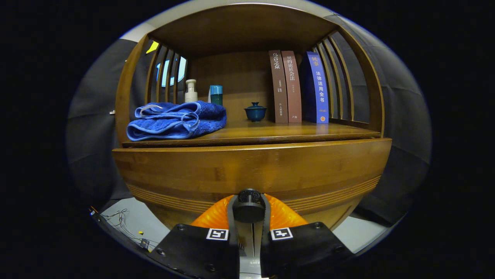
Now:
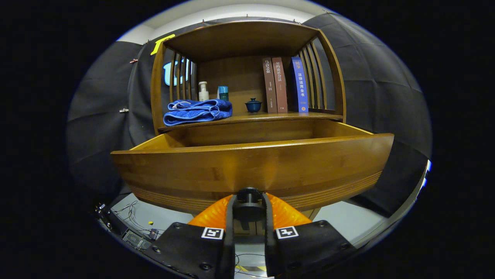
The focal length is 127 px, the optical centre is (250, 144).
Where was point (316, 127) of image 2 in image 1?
hidden
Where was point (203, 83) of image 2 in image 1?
[191, 81]
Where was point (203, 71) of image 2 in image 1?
[196, 68]
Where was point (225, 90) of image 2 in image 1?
[218, 90]
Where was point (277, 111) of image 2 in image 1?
[288, 120]
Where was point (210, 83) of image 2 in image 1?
[202, 83]
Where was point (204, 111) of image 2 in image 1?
[176, 122]
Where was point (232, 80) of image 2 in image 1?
[230, 79]
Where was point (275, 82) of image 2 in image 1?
[286, 81]
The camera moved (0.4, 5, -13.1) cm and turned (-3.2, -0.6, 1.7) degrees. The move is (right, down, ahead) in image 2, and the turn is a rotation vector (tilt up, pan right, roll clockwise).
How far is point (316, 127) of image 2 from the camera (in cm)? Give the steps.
In image 1: hidden, so can't triangulate
Estimated depth ~ 39.1 cm
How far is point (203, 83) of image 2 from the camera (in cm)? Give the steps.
In image 1: (191, 81)
Lens distortion: too large to triangulate
Estimated depth ~ 45.0 cm
